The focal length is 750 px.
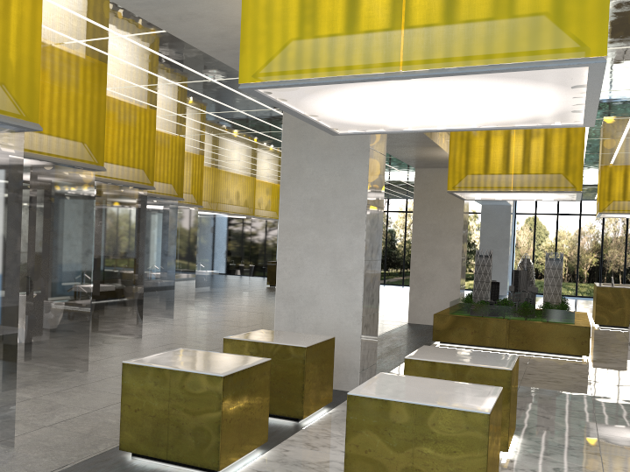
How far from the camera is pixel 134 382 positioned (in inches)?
331

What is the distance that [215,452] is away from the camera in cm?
812

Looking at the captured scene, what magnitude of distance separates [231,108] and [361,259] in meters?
6.63

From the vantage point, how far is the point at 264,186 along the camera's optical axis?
41.0m

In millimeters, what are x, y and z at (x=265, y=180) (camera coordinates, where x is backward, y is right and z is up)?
(-40836, -2677, 2963)

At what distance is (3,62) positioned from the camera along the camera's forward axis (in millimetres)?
7879

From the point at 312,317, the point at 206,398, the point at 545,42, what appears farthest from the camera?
the point at 312,317

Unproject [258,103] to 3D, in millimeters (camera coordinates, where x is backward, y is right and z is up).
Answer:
(-18103, -1327, 3145)

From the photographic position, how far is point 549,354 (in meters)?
21.3

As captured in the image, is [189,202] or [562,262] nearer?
[562,262]

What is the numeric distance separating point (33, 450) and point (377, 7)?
241 inches

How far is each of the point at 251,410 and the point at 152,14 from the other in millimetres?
4957

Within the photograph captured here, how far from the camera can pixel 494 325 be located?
70.1 ft

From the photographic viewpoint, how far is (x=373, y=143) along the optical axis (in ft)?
46.7

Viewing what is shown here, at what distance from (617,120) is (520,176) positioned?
2.44 metres

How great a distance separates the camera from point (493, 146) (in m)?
21.1

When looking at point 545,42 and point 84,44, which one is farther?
point 84,44

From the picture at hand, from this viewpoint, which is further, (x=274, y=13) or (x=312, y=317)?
(x=312, y=317)

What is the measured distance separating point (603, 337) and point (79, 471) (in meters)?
22.1

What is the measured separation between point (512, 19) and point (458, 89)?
41.3 inches

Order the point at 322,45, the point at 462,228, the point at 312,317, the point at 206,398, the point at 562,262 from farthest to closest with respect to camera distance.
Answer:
the point at 462,228
the point at 562,262
the point at 312,317
the point at 206,398
the point at 322,45

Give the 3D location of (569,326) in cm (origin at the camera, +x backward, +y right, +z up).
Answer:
(-2089, 613, -229)

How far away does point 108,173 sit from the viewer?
16.8 metres
